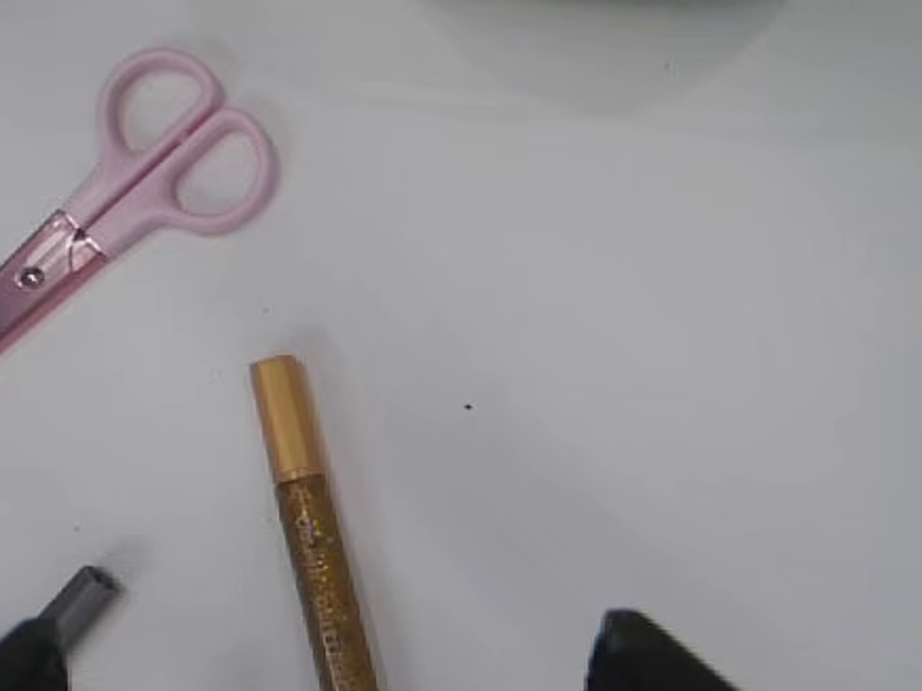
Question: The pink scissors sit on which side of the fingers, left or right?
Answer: left

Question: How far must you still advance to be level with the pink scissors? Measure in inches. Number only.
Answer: 7.0

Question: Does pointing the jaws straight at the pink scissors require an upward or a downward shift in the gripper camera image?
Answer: up

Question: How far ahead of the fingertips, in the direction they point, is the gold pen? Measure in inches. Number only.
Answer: 4.7

